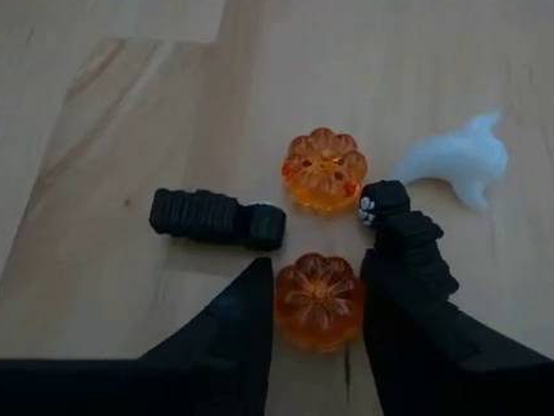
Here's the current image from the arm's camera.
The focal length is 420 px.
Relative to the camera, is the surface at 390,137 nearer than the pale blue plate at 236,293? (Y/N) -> I can't see the pale blue plate here.
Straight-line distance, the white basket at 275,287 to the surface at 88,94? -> I can't see the white basket here.
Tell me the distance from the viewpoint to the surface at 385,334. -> 8.4 cm
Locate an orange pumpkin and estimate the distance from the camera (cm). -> 317,297, 10.0 cm
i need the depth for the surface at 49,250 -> 11.5 cm
